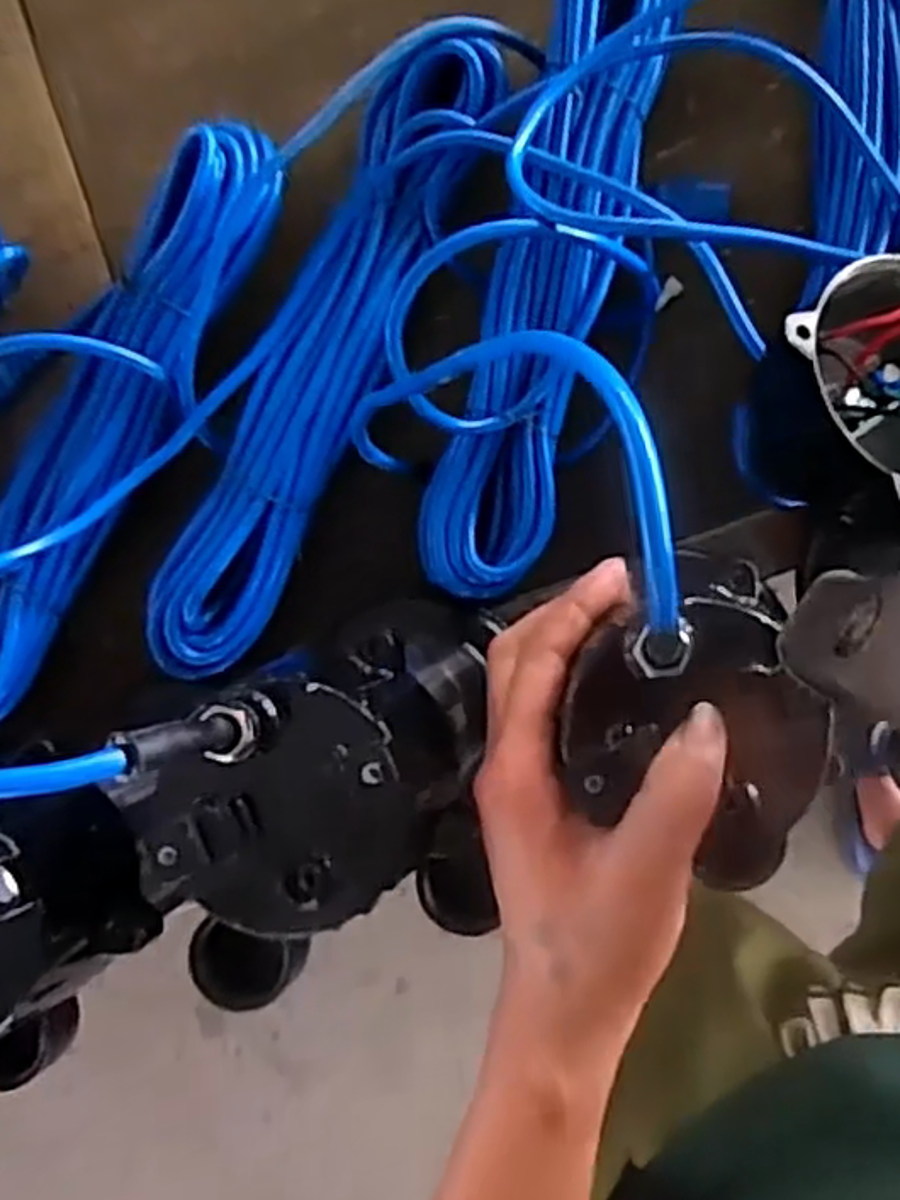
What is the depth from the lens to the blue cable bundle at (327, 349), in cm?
53.7
